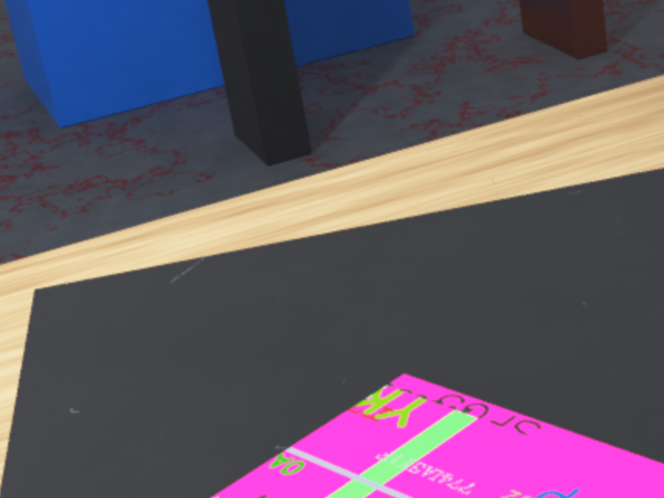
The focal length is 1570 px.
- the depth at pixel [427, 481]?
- approximately 31.8 cm
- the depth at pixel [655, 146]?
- approximately 65.7 cm
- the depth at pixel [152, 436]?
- approximately 50.6 cm
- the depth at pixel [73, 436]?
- approximately 51.5 cm
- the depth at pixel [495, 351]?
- approximately 51.8 cm
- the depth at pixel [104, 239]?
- approximately 66.3 cm
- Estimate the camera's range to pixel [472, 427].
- approximately 33.4 cm
